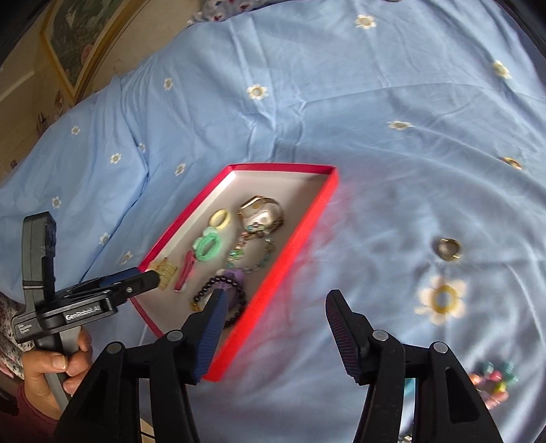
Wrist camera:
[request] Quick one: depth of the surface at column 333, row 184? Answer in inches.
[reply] 10.7 inches
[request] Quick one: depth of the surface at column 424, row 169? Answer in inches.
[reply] 8.5 inches
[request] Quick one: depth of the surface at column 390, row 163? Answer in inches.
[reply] 9.9 inches
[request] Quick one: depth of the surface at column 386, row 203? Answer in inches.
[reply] 8.9 inches
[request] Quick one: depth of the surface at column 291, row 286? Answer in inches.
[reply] 8.0 inches
